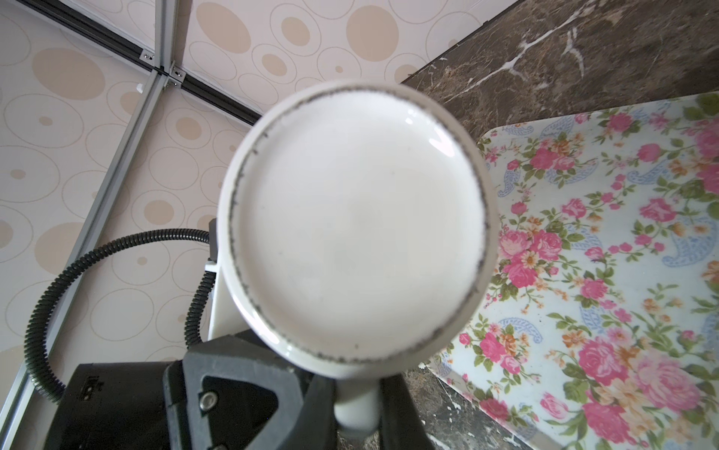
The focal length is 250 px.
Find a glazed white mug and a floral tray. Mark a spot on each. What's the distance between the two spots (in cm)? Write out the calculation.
Glazed white mug: at (358, 208), depth ≈ 6.3 cm
Floral tray: at (582, 355), depth ≈ 21.6 cm
Difference in the image plane ≈ 22.1 cm
Depth difference = 21.6 − 6.3 = 15.3 cm
Straight-line distance = √(difference in the image plane² + depth difference²) = √(22.1² + 15.3²) = 26.9 cm
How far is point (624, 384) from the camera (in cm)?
19.4
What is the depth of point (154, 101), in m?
0.613
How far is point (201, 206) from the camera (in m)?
0.674
